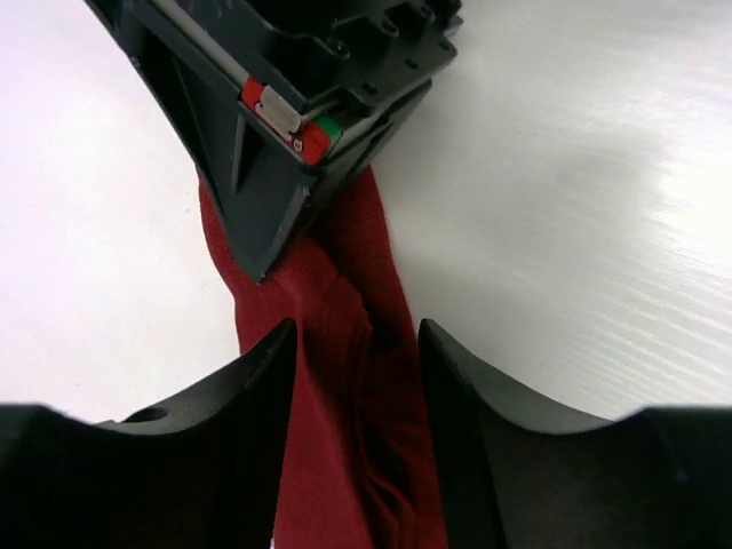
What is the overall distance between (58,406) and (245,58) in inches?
12.07

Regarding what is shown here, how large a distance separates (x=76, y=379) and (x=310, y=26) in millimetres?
285

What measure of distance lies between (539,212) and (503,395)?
0.249 feet

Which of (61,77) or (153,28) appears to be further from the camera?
(61,77)

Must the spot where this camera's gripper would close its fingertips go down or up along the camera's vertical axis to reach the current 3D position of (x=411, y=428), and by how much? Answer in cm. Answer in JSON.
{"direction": "down", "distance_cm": 3.4}

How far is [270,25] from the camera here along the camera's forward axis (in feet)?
0.229

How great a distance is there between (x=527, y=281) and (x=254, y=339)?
0.104 m

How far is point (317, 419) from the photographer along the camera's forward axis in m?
0.160

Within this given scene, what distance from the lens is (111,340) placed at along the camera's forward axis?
25.3cm

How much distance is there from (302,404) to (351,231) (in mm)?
65

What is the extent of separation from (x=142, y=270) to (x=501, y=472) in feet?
0.713

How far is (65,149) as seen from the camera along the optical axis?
245 millimetres

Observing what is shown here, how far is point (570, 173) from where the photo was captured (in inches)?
5.37

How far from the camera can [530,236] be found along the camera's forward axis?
5.69 inches

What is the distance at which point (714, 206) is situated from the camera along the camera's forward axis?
0.400ft

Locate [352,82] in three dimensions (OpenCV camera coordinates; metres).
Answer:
(-0.003, -0.036, 0.083)

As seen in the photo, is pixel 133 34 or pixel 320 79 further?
pixel 133 34

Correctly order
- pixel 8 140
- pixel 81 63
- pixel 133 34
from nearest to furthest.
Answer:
pixel 133 34, pixel 81 63, pixel 8 140

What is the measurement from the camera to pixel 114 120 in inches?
8.78

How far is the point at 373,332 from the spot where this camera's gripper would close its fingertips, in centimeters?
0.9

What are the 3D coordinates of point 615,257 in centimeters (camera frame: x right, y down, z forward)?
(7.5, -0.6, 13.5)

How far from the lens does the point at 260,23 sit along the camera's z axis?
7.0 centimetres

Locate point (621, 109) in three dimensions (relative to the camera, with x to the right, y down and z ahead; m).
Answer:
(0.073, -0.048, 0.128)

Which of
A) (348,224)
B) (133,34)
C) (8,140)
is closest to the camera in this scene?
(133,34)

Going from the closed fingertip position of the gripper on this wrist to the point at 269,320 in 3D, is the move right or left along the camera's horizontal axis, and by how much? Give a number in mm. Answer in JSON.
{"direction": "left", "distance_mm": 34}

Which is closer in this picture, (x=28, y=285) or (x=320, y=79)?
(x=320, y=79)

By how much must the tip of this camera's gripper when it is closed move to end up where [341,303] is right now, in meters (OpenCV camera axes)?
(-0.005, -0.009, 0.003)
